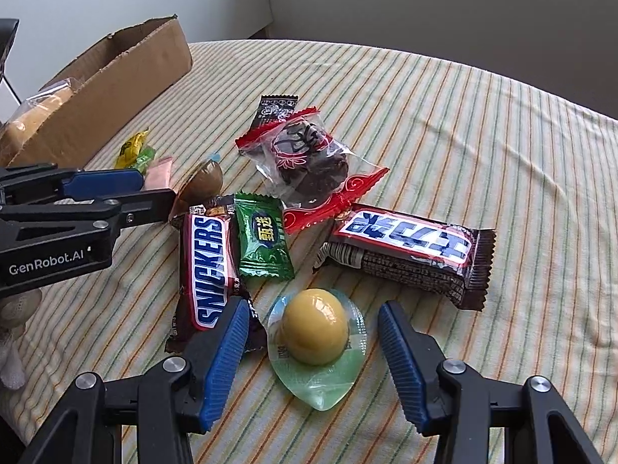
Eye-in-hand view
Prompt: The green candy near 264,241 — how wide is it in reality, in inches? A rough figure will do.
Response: About 1in, judging by the image.

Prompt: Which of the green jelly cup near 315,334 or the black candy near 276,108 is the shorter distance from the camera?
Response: It's the green jelly cup.

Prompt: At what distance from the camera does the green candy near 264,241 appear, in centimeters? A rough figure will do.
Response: 14cm or so.

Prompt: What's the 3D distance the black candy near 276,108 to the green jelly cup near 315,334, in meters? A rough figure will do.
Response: roughly 0.15m

